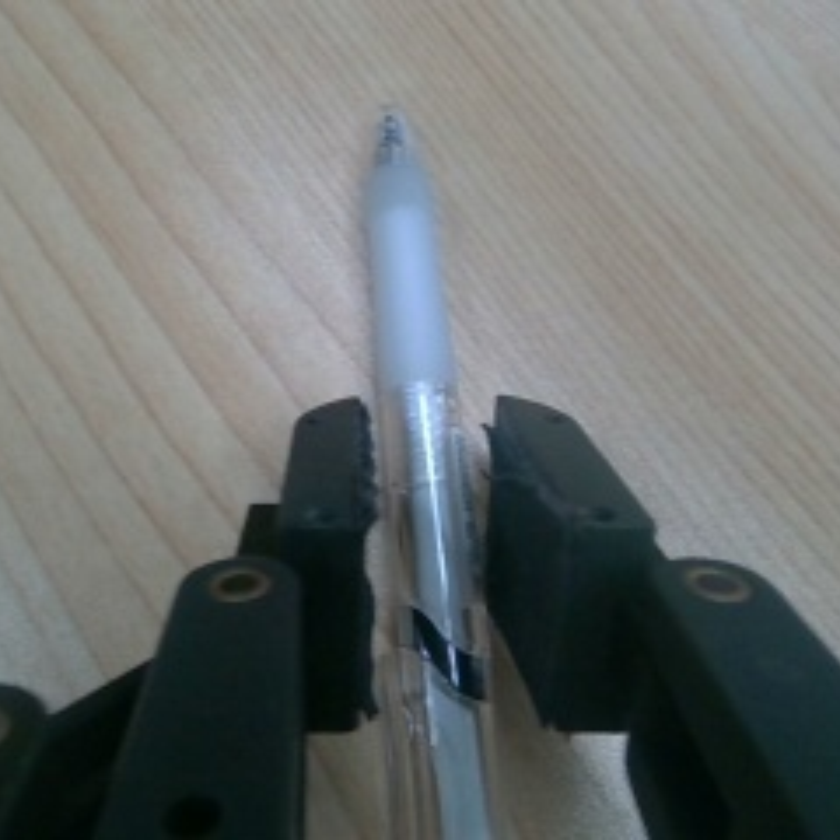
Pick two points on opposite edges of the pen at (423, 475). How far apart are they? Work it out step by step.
Actual size ≈ 1.0 cm
Edges: (384, 477), (468, 474)
Apparent size = √((468 − 384)² + (477 − 474)²) = 84 px
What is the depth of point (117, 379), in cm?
12.2
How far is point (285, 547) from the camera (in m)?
0.072
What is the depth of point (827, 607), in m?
0.107
